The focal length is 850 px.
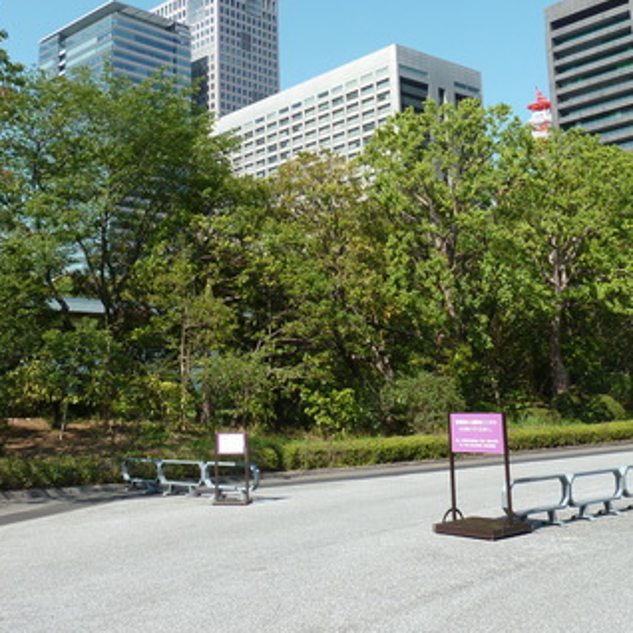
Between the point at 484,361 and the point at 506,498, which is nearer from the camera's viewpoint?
the point at 506,498

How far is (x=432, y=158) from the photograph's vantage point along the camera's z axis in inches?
1136

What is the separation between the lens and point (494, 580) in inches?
334

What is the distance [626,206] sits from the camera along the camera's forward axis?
1222 inches

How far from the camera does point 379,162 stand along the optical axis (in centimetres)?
2893

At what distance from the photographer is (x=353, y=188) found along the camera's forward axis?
28751 millimetres

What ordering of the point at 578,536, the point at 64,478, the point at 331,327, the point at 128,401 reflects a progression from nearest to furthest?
the point at 578,536 < the point at 64,478 < the point at 128,401 < the point at 331,327

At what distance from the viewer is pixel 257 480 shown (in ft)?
55.9

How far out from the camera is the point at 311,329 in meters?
27.0

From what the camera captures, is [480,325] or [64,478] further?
[480,325]

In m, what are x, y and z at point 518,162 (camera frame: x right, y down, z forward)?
(6.82, -5.23, 28.86)

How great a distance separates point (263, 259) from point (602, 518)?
52.8 ft

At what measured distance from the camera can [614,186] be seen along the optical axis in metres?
30.4

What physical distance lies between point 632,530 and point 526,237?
703 inches

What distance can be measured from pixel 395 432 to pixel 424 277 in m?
4.99

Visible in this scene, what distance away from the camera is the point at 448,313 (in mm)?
27947

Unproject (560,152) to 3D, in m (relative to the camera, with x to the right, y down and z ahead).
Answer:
(8.71, -5.89, 30.58)

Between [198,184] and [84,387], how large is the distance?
920 centimetres

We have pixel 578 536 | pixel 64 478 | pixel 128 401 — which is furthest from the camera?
pixel 128 401

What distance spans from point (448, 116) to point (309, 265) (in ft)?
24.4

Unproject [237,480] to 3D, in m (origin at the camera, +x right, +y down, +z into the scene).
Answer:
(-1.72, 3.53, 18.81)

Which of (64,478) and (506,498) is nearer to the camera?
(506,498)

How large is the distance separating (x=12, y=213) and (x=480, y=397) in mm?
18006
